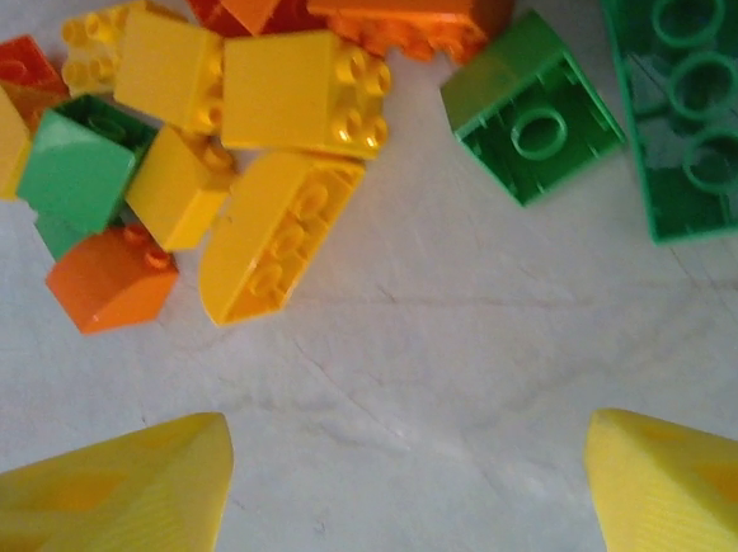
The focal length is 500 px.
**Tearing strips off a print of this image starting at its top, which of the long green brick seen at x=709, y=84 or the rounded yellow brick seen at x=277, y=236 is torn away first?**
the long green brick

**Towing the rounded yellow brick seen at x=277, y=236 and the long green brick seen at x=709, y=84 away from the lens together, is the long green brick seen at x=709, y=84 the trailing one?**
yes

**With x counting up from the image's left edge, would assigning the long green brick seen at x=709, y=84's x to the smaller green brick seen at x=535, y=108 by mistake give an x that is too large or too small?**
too large

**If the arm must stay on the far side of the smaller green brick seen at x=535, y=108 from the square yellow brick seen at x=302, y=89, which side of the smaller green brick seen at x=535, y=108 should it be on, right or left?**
right

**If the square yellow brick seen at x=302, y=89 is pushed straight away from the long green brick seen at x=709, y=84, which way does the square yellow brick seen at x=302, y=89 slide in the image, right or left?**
left

